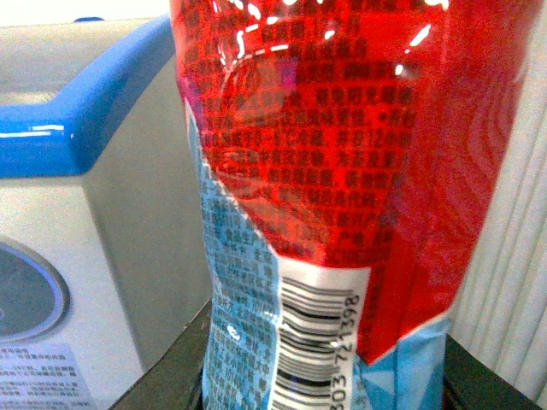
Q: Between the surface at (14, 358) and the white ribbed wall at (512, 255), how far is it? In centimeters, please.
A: 57.2 centimeters
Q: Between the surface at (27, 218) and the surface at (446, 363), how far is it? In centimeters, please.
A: 16.9 centimeters
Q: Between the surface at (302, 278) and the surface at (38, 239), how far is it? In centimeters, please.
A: 14.9 centimeters
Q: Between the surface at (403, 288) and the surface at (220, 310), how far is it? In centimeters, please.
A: 3.5 centimeters
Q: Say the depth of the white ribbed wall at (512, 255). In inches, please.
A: 19.2 inches
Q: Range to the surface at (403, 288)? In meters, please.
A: 0.061 meters
